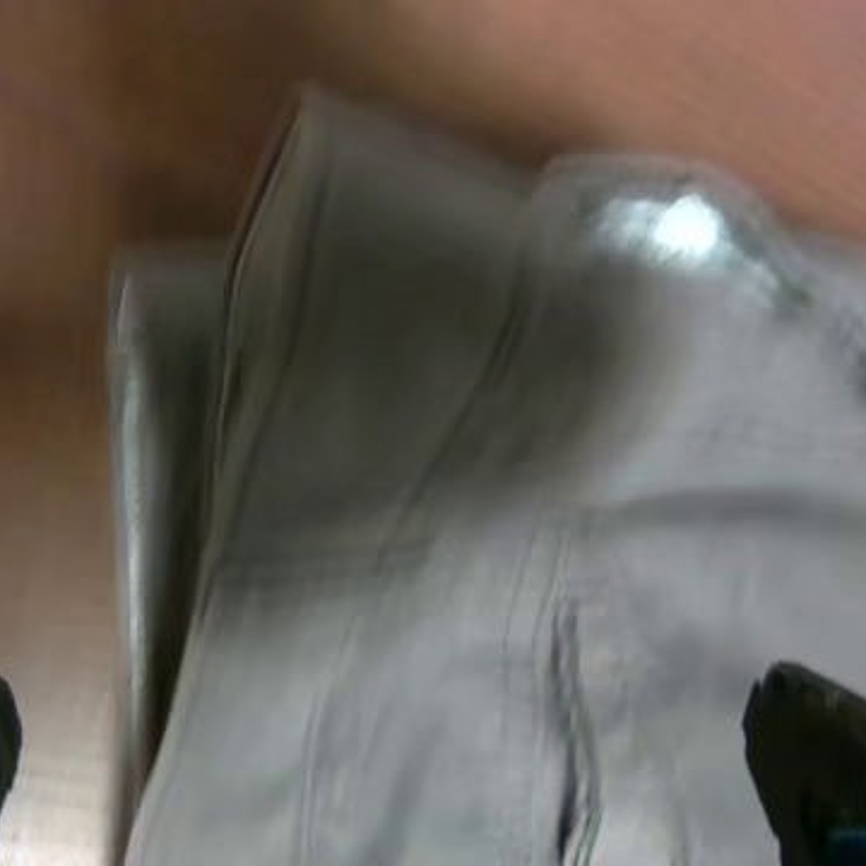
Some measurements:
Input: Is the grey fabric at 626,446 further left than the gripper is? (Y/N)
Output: N
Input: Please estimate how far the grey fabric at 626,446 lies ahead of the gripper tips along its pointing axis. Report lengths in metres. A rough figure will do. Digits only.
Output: 0.13
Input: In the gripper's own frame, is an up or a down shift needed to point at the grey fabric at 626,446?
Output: down
